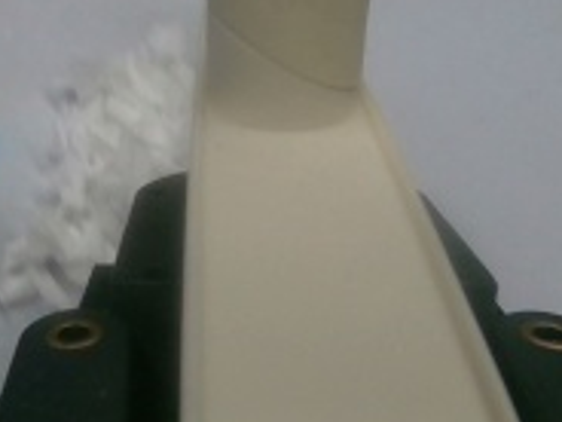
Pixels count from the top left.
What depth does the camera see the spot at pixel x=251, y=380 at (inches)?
Approx. 2.7 inches
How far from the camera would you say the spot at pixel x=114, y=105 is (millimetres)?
Approx. 257 millimetres
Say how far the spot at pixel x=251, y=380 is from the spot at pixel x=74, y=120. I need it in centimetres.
Approx. 20.1 centimetres
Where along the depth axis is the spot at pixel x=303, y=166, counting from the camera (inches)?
Approx. 3.8 inches
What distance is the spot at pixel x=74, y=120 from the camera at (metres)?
Approx. 0.248 metres
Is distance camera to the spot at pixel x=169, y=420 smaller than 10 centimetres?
Yes
